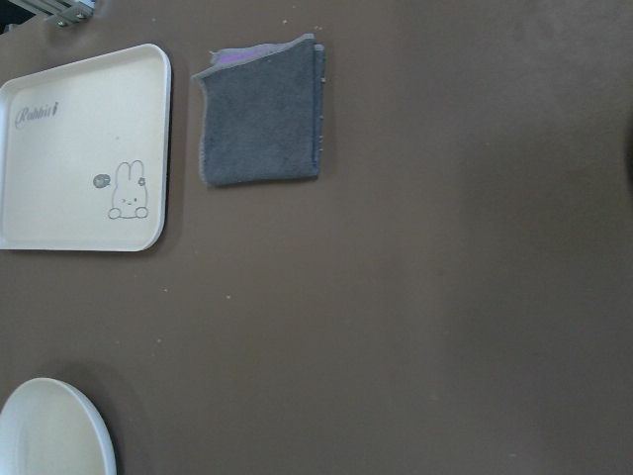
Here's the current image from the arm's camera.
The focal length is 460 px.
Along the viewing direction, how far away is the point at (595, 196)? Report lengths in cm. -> 30.8 centimeters
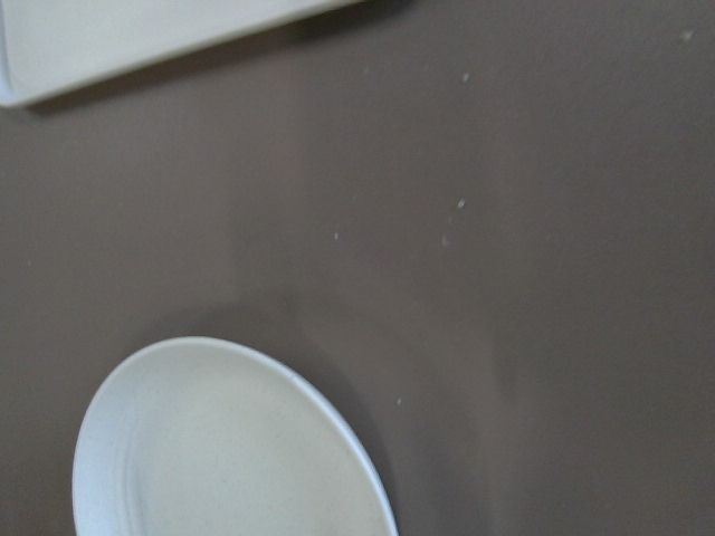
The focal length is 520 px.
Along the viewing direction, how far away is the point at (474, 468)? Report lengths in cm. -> 22.3 centimeters
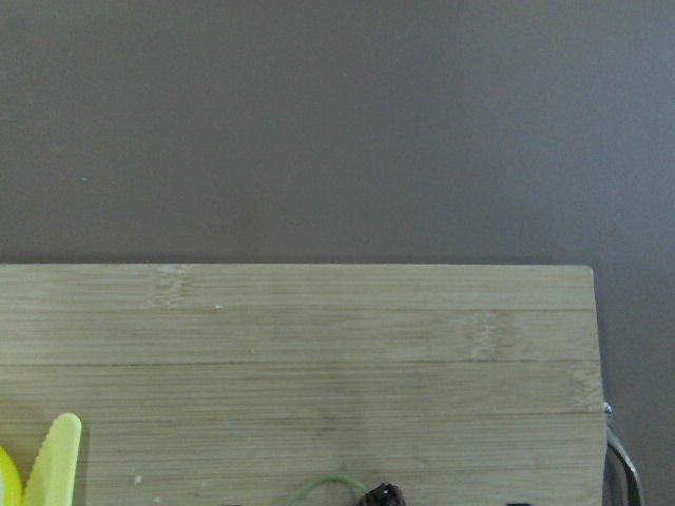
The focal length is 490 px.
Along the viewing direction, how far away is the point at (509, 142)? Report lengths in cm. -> 24.0 centimeters
